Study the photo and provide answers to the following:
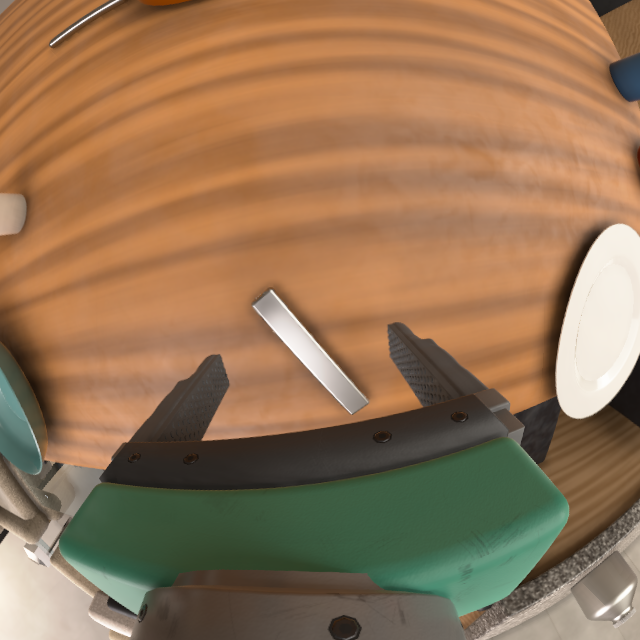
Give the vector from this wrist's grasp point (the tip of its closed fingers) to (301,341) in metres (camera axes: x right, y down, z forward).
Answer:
(-0.005, -0.007, 0.035)

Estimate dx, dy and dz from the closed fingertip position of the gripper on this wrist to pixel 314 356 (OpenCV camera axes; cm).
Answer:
(0.5, 0.5, 3.9)

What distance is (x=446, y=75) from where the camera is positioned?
6.58 inches

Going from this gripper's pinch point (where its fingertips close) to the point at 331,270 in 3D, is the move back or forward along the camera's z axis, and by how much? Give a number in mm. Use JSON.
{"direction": "forward", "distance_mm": 29}

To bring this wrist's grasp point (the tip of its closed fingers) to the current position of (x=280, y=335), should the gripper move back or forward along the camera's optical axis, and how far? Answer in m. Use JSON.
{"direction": "forward", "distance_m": 0.033}

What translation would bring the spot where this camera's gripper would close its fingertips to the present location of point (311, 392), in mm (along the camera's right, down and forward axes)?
(2, 39, 57)

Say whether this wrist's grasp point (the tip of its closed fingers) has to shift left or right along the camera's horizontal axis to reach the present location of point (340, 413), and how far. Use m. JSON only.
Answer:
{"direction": "right", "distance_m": 0.028}

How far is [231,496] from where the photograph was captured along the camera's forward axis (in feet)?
0.167

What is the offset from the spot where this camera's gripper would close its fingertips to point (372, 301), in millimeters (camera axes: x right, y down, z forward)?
(51, -38, 37)

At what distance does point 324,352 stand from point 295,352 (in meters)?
0.023

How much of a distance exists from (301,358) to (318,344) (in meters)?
0.018

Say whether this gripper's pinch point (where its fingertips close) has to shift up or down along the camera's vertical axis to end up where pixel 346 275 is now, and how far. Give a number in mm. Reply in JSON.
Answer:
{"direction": "up", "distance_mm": 58}

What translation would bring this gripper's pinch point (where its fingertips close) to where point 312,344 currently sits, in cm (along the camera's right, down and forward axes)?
(0.4, -0.5, 3.6)

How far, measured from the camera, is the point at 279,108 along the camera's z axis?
0.577 feet

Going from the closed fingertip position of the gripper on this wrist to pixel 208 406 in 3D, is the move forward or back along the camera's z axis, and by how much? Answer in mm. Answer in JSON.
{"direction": "back", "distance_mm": 38}

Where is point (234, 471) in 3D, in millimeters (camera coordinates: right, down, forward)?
(-20, 36, 60)

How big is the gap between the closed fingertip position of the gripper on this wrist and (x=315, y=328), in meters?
0.045

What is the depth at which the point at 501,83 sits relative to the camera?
16.6 cm

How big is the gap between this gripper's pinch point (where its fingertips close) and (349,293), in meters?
0.065

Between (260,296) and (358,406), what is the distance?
12.4 centimetres
